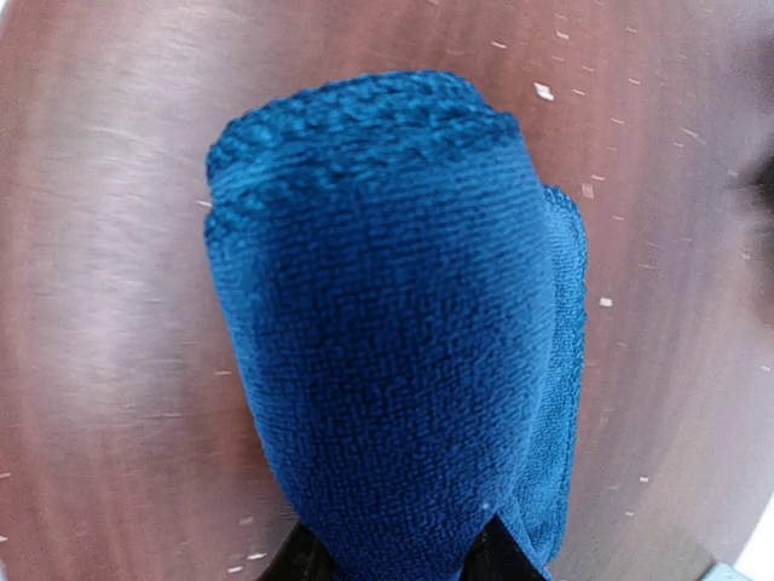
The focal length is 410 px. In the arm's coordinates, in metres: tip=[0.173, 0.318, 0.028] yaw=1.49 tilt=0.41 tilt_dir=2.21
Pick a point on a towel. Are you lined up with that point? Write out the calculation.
Towel: at (399, 263)
Spot straight below the gripper: (378, 470)
Offset right in the image ~ -0.007 m (as if seen from straight overhead; perspective puts the point's pixel right of the landing spot)
Offset up in the image ~ 0.062 m
Image right, in the arm's axes = (cos(yaw), sin(yaw)) = (cos(1.49), sin(1.49)) = (0.081, 0.997)
Image up, in the arm's axes = (-sin(yaw), cos(yaw)) = (-0.997, 0.081)
Move = offset right * image right + offset up * image up = -0.007 * (0.081, 0.997) + 0.062 * (-0.997, 0.081) = (-0.062, -0.002) m
New position = tip + move = (0.173, 0.318) + (-0.062, -0.002) = (0.111, 0.316) m
Length of the move = sqrt((-0.062)**2 + (-0.002)**2) = 0.062 m
Lined up (within 0.02 m)? 0.062 >= 0.02, so no
